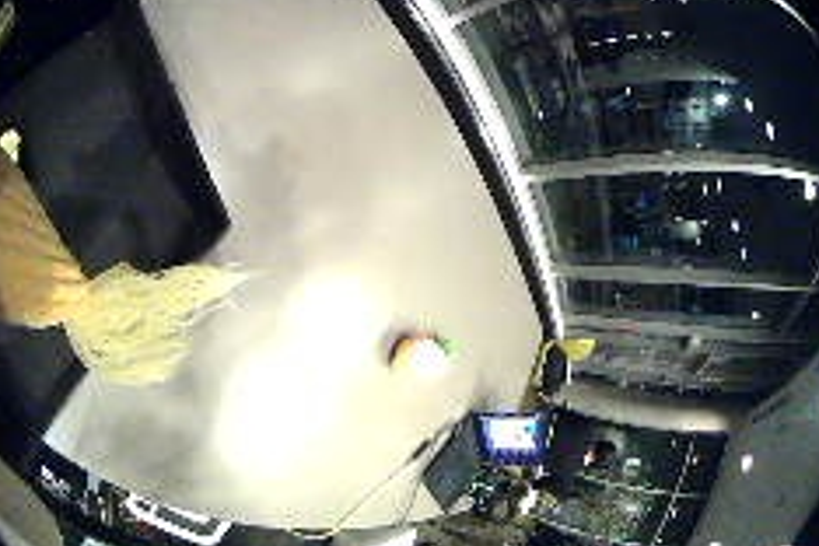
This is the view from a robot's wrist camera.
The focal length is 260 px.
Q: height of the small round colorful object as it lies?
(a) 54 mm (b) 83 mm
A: b
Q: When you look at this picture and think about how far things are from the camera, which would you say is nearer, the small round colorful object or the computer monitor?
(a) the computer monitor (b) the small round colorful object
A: b
